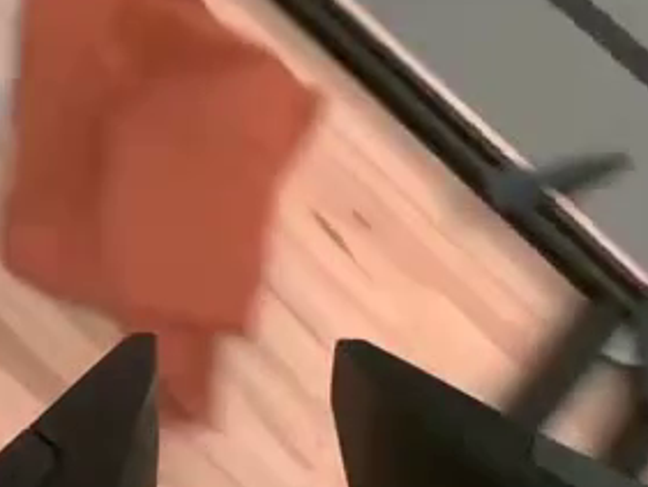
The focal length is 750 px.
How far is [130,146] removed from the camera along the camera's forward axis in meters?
0.372

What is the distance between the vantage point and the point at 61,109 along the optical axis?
34.7 cm

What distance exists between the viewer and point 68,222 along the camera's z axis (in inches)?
14.34

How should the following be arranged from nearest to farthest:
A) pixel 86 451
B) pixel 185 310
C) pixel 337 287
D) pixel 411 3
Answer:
1. pixel 86 451
2. pixel 185 310
3. pixel 337 287
4. pixel 411 3

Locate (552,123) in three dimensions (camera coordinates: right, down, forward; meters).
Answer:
(0.408, -0.221, 1.494)

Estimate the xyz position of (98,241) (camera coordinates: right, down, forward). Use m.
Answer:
(-0.115, -0.001, 0.367)

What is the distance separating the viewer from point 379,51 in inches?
18.59

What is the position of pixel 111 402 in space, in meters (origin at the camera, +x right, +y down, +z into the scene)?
(-0.023, 0.017, 0.078)

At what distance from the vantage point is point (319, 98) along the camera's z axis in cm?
45.9

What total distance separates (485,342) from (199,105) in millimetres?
213

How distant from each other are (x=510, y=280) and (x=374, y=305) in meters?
0.088

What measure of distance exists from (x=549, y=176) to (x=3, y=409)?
33.3cm

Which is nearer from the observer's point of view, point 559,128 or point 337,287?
point 337,287

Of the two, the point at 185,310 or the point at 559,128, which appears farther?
the point at 559,128

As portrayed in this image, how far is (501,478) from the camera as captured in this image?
7.0 centimetres

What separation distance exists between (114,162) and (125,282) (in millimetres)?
62

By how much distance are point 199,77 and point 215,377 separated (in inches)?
6.27

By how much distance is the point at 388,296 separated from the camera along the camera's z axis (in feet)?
1.458

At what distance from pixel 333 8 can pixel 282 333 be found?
205mm

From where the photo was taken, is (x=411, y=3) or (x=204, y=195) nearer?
(x=204, y=195)

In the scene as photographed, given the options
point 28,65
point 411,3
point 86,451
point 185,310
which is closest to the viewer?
point 86,451

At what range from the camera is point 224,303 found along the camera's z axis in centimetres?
38.0

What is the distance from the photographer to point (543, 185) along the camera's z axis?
0.464m
